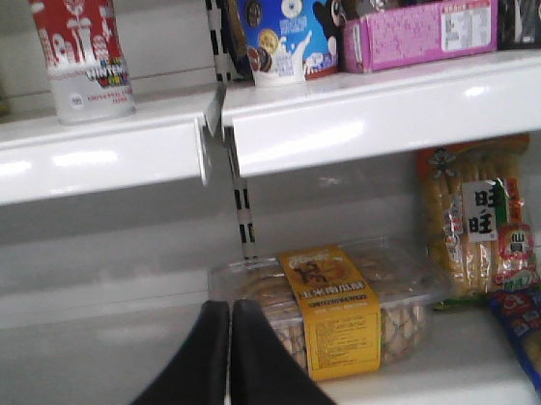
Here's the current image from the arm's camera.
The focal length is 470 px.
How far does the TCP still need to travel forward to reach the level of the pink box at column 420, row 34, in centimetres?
22.8 centimetres
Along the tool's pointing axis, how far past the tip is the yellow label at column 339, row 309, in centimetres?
28.2 centimetres
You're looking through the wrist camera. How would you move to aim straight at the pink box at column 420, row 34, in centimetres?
12.3 centimetres to the right; 7.0 centimetres up
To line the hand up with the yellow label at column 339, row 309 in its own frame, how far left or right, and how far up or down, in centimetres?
10.2 centimetres to the right; 17.0 centimetres down
